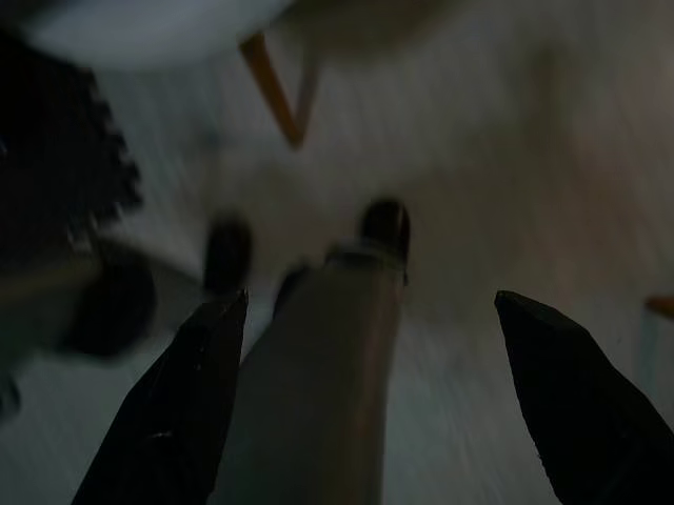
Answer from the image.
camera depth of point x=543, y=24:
53.5 centimetres
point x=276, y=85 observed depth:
48.8 centimetres
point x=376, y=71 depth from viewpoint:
57.5 centimetres
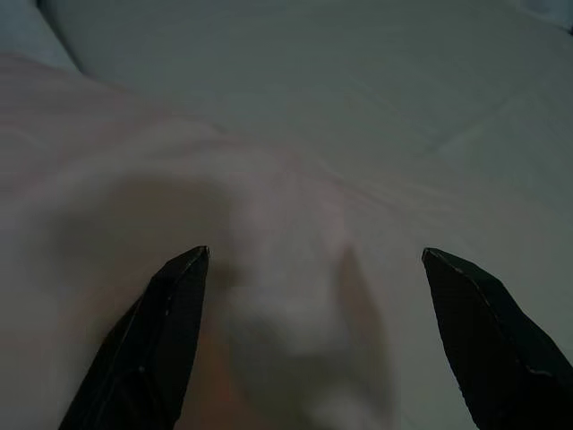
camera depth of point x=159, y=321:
7.5 centimetres
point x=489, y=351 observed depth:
7.6 centimetres
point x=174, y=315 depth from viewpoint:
8.1 centimetres
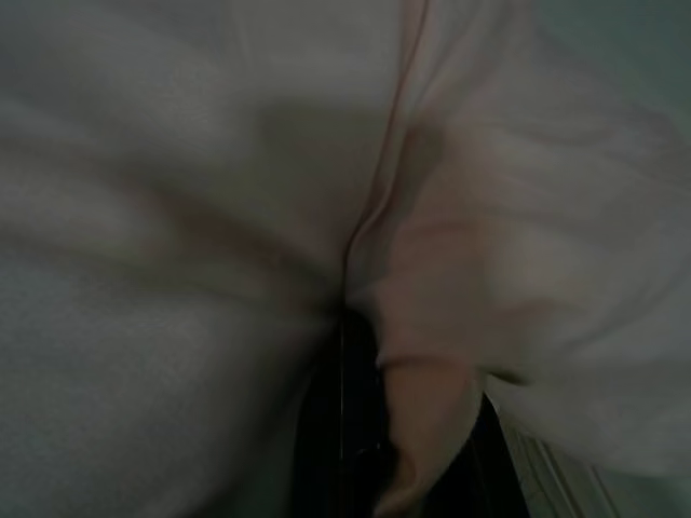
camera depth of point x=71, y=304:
6.3 centimetres
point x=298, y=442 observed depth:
6.5 centimetres
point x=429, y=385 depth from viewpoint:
6.6 centimetres
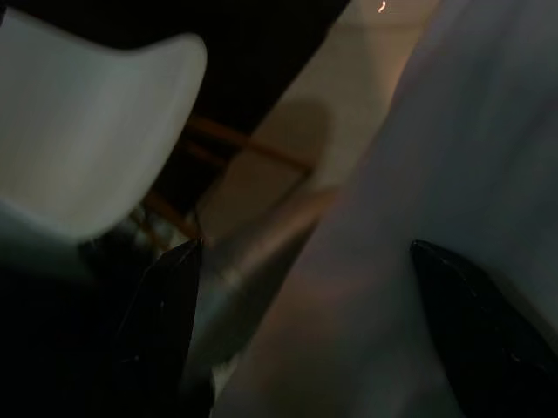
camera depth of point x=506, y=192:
10.5 centimetres
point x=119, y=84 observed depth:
77.1 centimetres
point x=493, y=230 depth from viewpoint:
10.3 centimetres
